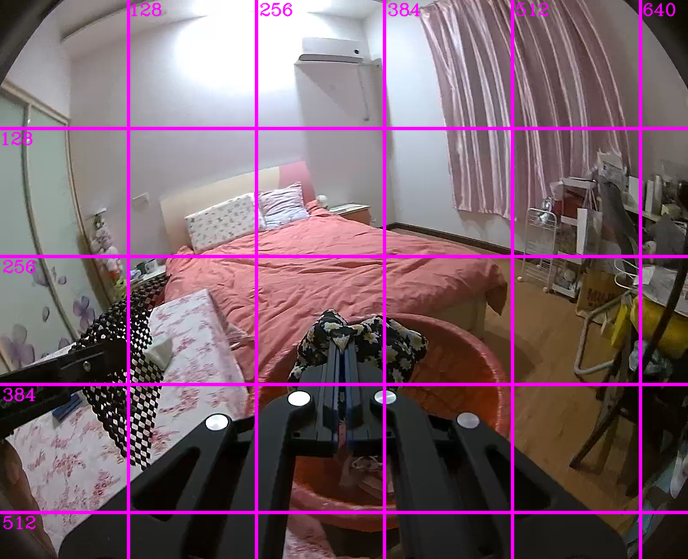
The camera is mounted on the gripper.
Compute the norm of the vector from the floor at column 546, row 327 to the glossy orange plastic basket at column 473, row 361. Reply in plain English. The straight-line distance between the floor at column 546, row 327 and the glossy orange plastic basket at column 473, row 361 is 1.35 m.
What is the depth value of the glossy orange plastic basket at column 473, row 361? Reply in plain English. The image puts the glossy orange plastic basket at column 473, row 361 at a depth of 0.27 m.
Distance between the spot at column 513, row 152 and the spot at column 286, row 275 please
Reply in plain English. The segment joining the spot at column 513, row 152 and the spot at column 286, row 275 has a length of 1.90 m.
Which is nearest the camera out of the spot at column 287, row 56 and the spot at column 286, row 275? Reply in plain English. Depth-wise, of the spot at column 287, row 56 and the spot at column 286, row 275, the nearer is the spot at column 286, row 275.
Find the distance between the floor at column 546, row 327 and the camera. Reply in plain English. In this image, the depth of the floor at column 546, row 327 is roughly 1.16 m.
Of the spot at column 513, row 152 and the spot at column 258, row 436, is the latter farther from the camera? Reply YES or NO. NO.
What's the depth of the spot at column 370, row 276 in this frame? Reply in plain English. The distance from the camera to the spot at column 370, row 276 is 1.03 m.
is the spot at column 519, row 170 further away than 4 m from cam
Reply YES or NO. NO.
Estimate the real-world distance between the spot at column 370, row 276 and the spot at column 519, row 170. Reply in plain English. In the real scene, the spot at column 370, row 276 and the spot at column 519, row 170 are separated by 1.62 m, point to point.
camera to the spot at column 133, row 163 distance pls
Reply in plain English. Measured from the camera, the spot at column 133, row 163 is 1.63 m away.
